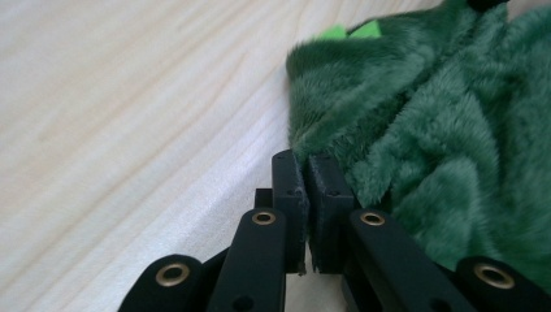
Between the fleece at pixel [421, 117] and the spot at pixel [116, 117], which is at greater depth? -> the spot at pixel [116, 117]
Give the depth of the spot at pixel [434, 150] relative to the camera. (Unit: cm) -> It's 10.8 centimetres away.
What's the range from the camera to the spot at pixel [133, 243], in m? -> Depth: 0.121 metres.
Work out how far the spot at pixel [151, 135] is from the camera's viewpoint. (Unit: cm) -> Looks like 14.5 centimetres.
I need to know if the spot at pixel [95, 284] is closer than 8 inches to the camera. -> yes
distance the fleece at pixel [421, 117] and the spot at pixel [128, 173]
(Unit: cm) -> The distance is about 12.9 centimetres.
